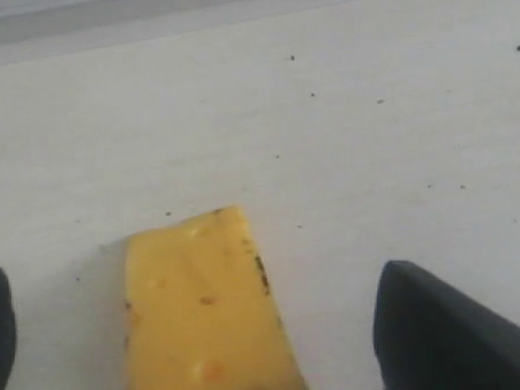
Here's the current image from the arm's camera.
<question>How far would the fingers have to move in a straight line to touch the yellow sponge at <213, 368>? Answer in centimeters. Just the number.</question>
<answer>2</answer>
